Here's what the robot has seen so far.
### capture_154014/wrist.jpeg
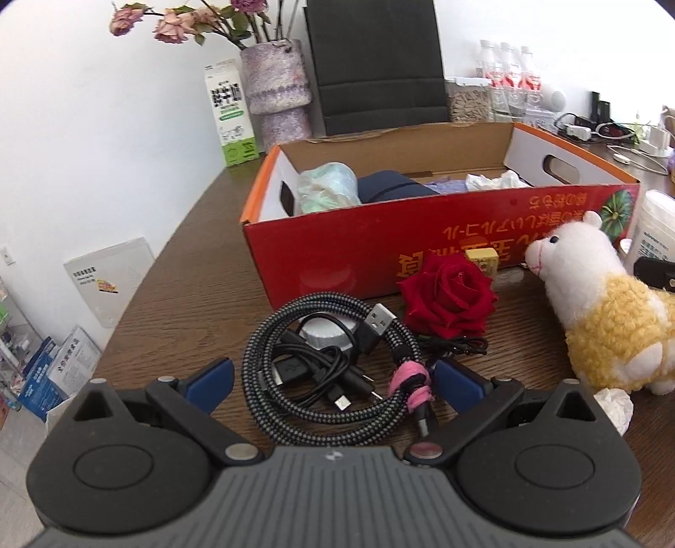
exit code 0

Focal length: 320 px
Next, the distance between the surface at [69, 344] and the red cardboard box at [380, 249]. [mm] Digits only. 1374
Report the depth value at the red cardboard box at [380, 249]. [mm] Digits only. 188
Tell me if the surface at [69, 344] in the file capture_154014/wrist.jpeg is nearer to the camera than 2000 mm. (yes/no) yes
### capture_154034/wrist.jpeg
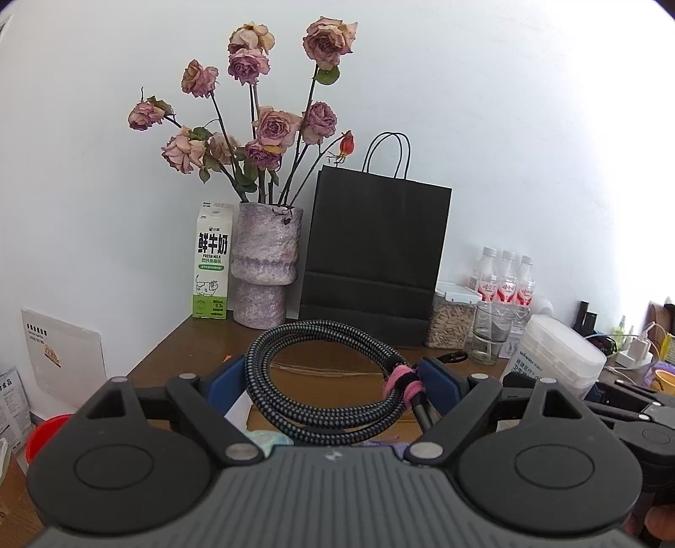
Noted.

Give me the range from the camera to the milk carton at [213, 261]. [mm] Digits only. 588
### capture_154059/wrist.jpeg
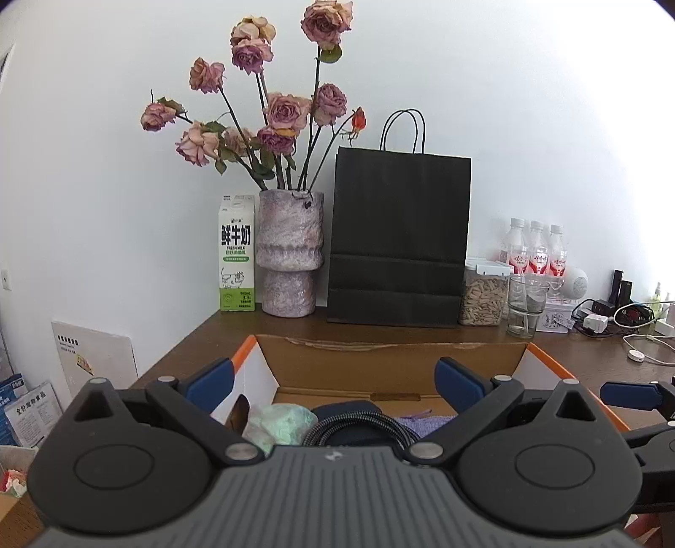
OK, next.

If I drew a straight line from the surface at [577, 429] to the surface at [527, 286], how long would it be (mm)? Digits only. 583
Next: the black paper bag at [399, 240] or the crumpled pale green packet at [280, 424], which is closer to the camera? crumpled pale green packet
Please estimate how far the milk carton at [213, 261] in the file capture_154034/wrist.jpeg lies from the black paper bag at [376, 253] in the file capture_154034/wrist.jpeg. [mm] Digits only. 315
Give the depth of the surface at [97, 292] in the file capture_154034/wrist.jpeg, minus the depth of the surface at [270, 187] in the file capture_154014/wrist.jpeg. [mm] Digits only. 440
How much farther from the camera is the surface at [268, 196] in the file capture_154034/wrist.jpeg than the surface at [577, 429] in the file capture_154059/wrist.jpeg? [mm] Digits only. 499
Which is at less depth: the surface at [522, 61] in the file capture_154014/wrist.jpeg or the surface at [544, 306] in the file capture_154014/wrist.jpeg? surface at [544, 306] in the file capture_154014/wrist.jpeg
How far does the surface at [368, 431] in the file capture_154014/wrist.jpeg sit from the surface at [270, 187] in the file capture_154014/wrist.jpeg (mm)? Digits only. 199
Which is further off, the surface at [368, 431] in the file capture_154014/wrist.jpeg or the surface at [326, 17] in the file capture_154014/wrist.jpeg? surface at [326, 17] in the file capture_154014/wrist.jpeg
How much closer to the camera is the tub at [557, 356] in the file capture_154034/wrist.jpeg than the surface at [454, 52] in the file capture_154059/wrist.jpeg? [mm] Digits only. 401
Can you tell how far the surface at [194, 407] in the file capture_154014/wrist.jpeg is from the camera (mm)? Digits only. 75
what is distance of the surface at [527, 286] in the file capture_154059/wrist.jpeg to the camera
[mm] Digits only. 540
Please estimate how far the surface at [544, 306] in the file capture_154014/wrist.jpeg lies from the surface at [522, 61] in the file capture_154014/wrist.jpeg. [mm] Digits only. 740
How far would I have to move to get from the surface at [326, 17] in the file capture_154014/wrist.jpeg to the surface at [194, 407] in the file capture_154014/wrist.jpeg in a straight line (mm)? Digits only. 656
